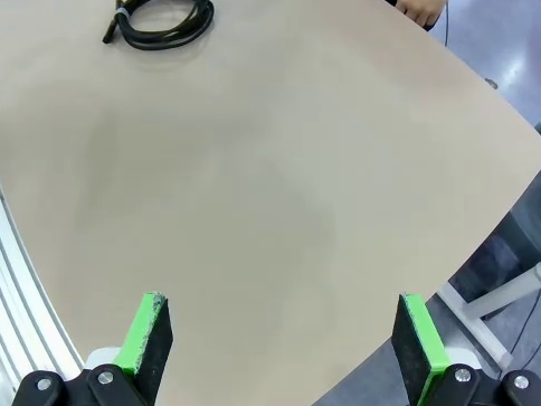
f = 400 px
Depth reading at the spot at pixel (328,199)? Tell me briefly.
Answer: Somewhere near 40.2 centimetres.
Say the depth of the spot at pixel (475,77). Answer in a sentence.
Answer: Its depth is about 50.6 centimetres.
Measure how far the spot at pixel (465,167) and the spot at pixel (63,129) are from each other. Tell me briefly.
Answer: Just about 47.0 centimetres.
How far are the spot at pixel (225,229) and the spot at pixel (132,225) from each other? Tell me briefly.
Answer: 9.1 centimetres
